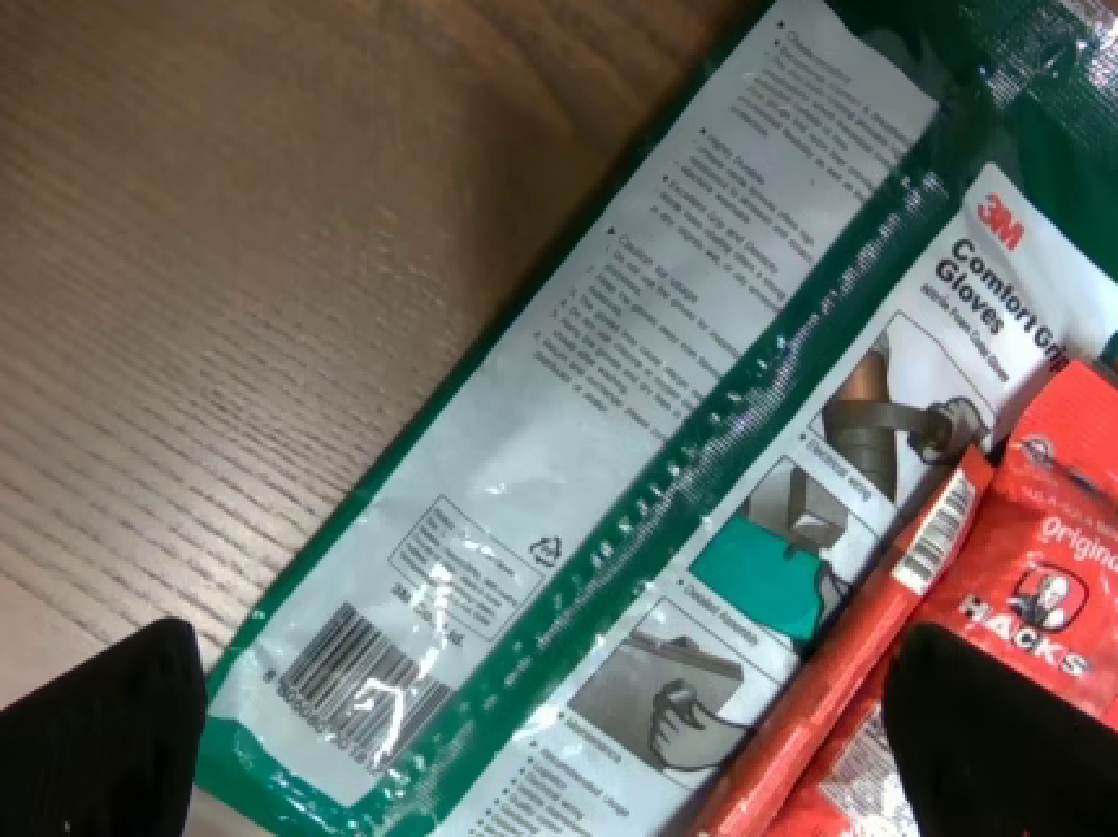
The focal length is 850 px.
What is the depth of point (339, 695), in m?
0.22
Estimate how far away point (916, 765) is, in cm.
8.9
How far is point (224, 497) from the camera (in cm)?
22.3
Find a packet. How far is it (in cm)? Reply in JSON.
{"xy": [924, 201], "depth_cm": 21.5}
